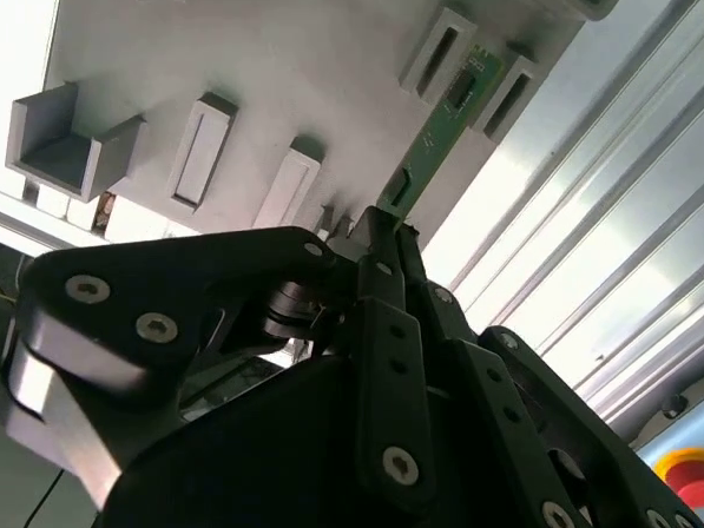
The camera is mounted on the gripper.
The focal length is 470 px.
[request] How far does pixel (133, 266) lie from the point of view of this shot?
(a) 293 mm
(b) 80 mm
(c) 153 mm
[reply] b
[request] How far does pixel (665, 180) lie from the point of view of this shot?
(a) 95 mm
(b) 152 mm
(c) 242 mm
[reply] c
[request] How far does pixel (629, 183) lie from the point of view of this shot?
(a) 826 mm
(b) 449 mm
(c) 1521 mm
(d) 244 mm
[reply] d
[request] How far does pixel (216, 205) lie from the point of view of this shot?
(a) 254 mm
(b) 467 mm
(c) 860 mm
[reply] a
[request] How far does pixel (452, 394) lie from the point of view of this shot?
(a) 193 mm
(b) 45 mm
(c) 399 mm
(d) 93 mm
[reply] d
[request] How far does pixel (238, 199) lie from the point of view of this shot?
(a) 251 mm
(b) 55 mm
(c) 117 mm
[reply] a
